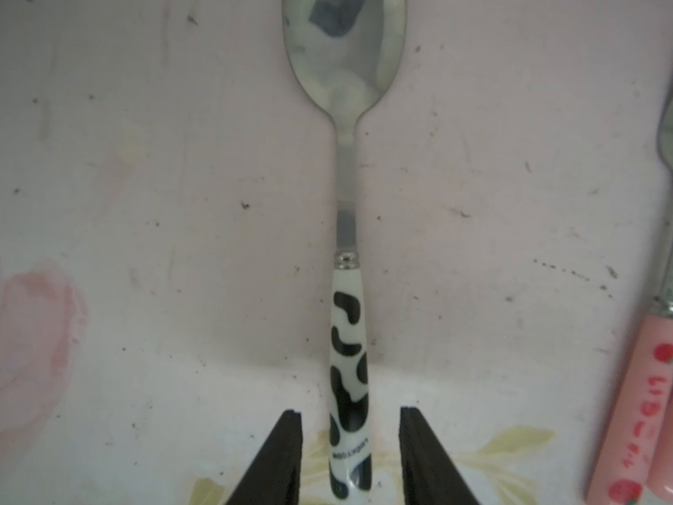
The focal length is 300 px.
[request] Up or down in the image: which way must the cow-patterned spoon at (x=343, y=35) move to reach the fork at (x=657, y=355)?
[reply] Down
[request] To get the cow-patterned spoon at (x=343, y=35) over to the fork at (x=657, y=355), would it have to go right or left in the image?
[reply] Right
